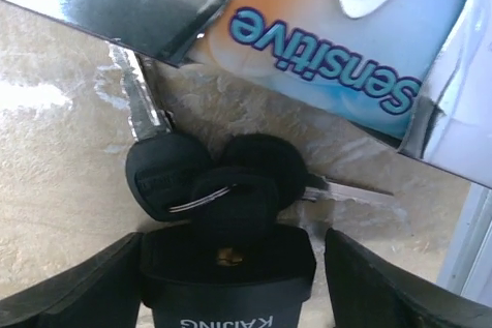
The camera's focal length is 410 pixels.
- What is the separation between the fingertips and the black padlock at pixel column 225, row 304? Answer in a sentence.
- The black padlock at pixel column 225, row 304 sits 1 inch from the gripper's fingertips.
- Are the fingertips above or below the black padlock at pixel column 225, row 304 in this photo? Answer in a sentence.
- The fingertips appear above the black padlock at pixel column 225, row 304 in the photo.
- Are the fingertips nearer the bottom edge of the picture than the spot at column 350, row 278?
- No.
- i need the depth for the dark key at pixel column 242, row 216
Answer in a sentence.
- In this image, the depth of the dark key at pixel column 242, row 216 is roughly 5 inches.
